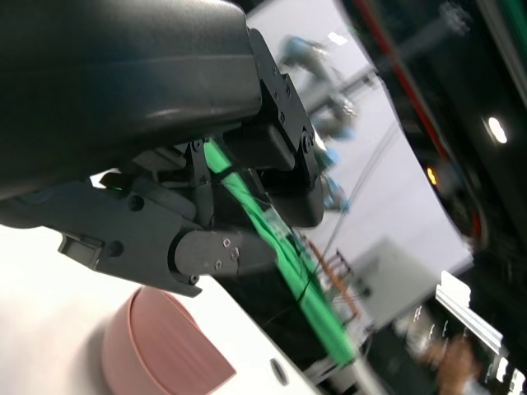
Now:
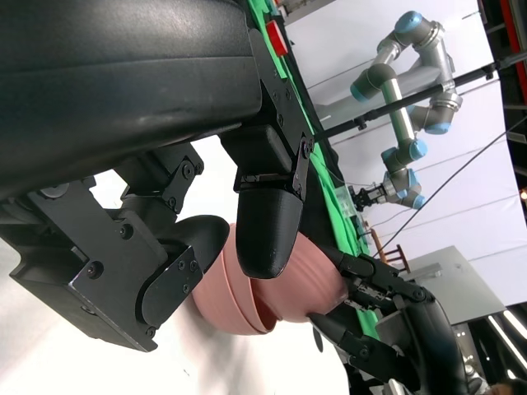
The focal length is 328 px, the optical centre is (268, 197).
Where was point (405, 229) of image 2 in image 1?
[339, 231]
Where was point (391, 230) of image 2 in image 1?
[327, 237]
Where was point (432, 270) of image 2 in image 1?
[374, 265]
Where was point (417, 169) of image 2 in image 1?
[333, 174]
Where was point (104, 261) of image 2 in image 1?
on the gripper
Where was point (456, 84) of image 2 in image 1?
[346, 94]
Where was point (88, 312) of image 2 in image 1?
on the gripper
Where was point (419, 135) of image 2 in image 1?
[329, 144]
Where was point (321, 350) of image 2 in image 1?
[284, 384]
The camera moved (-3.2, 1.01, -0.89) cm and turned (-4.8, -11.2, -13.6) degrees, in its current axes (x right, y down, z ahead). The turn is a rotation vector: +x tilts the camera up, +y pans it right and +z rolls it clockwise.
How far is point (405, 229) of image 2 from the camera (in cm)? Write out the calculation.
Match in image 1: (339, 231)
Lens distortion: small
Corrected for the turn = (339, 231) rotated by (4.8, 11.2, 13.6) degrees = (401, 229)
Parallax in x = 401 - 405 = -4 px, too small to triangulate
Depth ~ 222.2 cm
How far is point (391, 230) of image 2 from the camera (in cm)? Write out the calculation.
Match in image 1: (327, 237)
Lens distortion: small
Corrected for the turn = (327, 237) rotated by (4.8, 11.2, 13.6) degrees = (387, 232)
Parallax in x = 387 - 391 = -4 px, too small to triangulate
Depth ~ 214.1 cm
